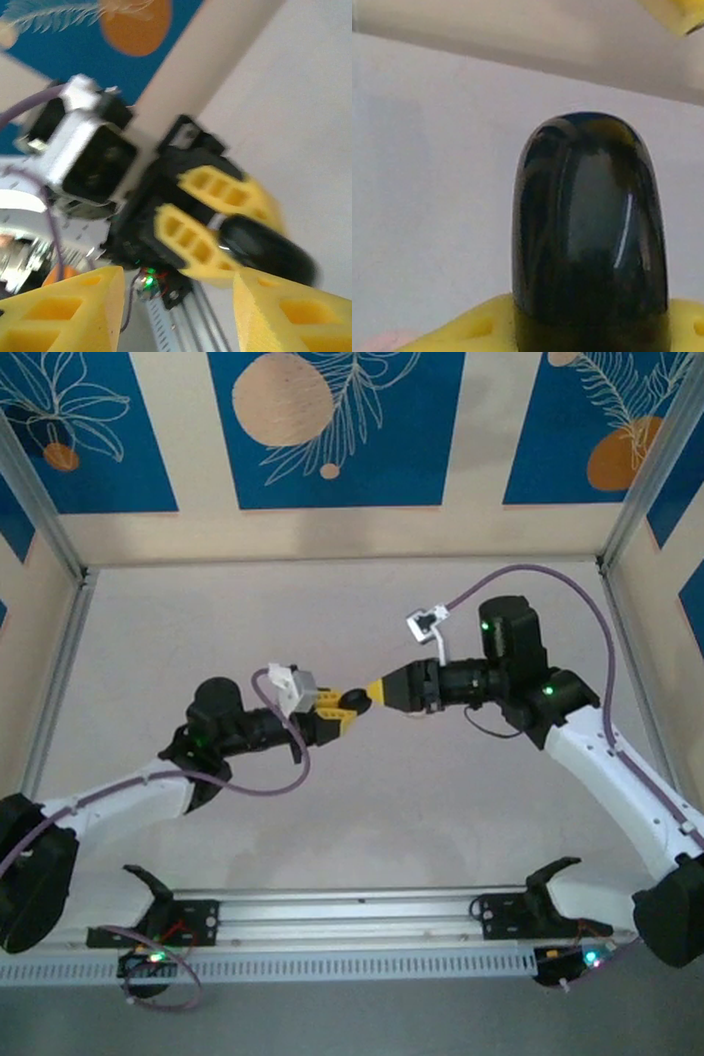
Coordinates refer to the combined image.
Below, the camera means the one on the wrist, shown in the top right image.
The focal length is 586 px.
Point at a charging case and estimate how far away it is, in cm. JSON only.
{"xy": [590, 269], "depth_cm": 6.7}
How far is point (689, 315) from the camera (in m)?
0.081
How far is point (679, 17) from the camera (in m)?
0.099
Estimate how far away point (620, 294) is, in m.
0.067
